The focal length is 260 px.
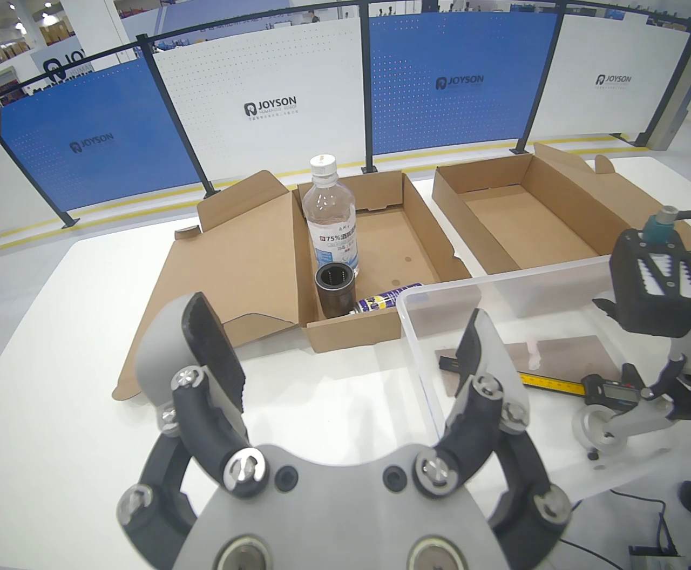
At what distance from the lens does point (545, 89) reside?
6.492 feet

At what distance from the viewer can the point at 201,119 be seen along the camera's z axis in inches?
76.17

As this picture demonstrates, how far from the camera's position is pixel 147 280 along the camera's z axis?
46.2 centimetres

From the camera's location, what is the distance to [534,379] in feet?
0.94

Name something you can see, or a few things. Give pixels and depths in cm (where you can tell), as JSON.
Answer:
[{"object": "black-and-yellow digital caliper", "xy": [546, 380], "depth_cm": 28.4}, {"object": "black cylinder", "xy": [335, 289], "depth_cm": 31.6}, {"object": "upright clear bottle", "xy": [329, 226]}, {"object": "blue spray can", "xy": [384, 300], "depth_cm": 33.0}, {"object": "silver metal ring", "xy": [592, 426]}]

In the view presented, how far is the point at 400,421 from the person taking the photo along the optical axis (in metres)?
0.28

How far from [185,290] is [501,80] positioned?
275.5 cm

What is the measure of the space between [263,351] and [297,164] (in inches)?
92.03

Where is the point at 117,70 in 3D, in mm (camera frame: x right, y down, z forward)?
(-1556, -1575, 1627)

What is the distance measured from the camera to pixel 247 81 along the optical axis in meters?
1.80

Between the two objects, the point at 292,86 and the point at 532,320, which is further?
the point at 292,86

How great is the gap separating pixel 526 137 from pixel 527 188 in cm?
251.6

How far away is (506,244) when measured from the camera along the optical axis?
435 mm

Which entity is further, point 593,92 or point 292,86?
point 593,92

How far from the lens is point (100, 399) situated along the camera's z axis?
326 mm

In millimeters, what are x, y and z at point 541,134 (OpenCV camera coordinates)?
(1880, -1516, 2284)

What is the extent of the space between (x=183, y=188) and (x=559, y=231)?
2.84 m

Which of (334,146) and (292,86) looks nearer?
(292,86)
